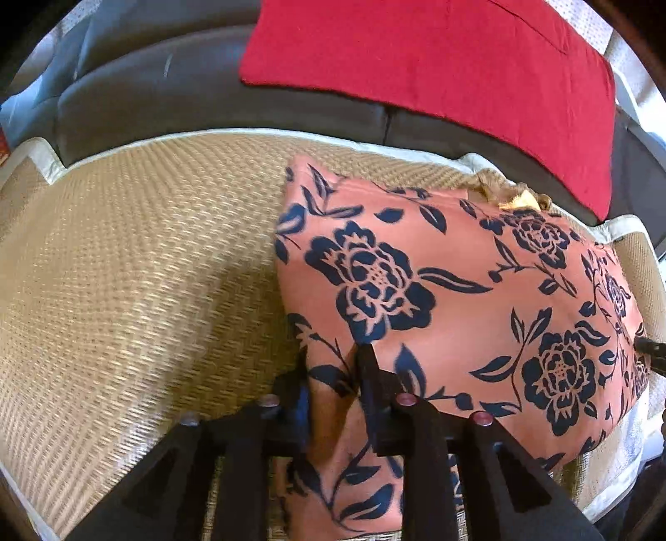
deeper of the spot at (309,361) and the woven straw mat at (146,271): The woven straw mat at (146,271).
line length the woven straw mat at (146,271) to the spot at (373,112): 337 mm.
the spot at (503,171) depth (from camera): 340 mm.
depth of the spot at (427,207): 163 mm.
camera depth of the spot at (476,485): 44 mm.
